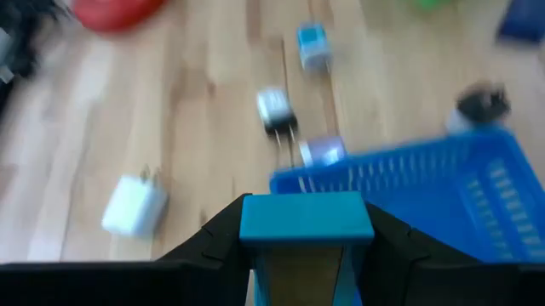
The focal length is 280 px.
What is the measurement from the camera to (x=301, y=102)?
0.878ft

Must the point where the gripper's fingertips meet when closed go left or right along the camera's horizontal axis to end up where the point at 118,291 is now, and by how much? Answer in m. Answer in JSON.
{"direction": "left", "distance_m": 0.030}

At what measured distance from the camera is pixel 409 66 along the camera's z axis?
26.0 cm

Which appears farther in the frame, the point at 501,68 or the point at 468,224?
the point at 501,68

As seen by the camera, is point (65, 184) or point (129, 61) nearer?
point (65, 184)

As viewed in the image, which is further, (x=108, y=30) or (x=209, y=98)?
(x=108, y=30)

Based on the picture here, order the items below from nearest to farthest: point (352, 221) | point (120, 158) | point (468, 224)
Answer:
point (352, 221), point (468, 224), point (120, 158)

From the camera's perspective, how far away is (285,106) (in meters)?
0.234

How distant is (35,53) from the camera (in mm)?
362

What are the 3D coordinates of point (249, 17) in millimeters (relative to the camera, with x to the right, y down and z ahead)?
(-30, -164, 325)

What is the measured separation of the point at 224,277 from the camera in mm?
57

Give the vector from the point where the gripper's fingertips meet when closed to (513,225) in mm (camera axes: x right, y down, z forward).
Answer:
(136, 24, 57)

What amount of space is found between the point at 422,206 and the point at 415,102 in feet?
0.309

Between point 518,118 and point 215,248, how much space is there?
0.267 meters

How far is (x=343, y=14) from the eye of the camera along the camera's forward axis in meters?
0.300

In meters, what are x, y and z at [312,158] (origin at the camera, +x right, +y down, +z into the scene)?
(0.029, 0.002, 0.210)

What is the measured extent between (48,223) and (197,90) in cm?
19.9

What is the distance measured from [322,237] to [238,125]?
213 mm

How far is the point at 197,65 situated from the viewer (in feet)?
1.026

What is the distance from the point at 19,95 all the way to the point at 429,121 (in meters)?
0.481

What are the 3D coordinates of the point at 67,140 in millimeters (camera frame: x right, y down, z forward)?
(-234, -17, 308)

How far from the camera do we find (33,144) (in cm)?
31.5

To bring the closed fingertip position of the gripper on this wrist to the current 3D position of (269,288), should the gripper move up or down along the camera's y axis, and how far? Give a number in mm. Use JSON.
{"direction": "down", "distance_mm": 23}

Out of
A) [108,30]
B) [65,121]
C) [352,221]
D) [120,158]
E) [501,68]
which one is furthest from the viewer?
[108,30]

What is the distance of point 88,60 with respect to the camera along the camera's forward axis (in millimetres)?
353

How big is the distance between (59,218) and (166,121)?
5.58 inches

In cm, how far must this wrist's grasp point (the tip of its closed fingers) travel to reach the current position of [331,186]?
9.5
